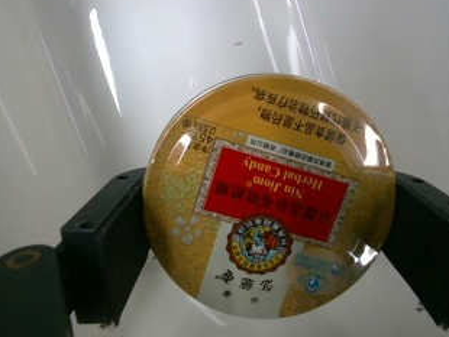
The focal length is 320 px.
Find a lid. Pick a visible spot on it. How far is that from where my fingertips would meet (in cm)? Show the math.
Where the fingertips would meet: pixel (257, 187), depth ~ 11.2 cm
Lid: pixel (270, 181), depth ~ 8.2 cm
Ahead = object depth - fingertip depth = 8.2 - 11.2 = -3.0 cm
Right of the fingertips ~ 0.1 cm
Down from the fingertips ~ -0.4 cm
Distance = sqrt(ahead**2 + right**2 + down**2) = sqrt((-3.0)**2 + 0.1**2 + (-0.4)**2) = 3.0 cm
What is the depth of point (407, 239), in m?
0.083
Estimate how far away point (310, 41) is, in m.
0.188
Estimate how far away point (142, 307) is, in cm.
20.5
